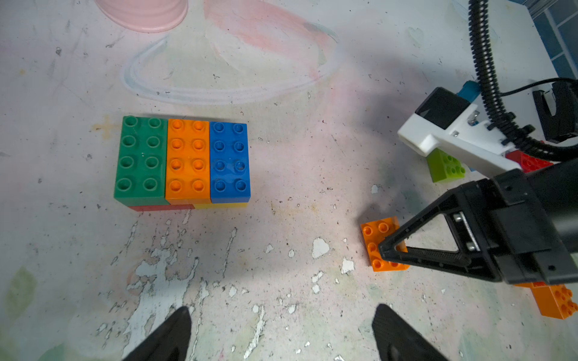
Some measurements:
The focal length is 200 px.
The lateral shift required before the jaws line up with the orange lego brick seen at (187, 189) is 7cm to the left.
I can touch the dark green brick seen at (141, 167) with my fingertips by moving 11cm to the left, 4cm up and 8cm forward.
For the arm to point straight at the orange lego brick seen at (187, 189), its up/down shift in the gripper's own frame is 2cm up.
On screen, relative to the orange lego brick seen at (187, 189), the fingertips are lower.
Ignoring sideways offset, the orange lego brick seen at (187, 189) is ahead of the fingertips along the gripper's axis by 8cm.
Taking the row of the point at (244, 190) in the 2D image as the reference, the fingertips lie below it.
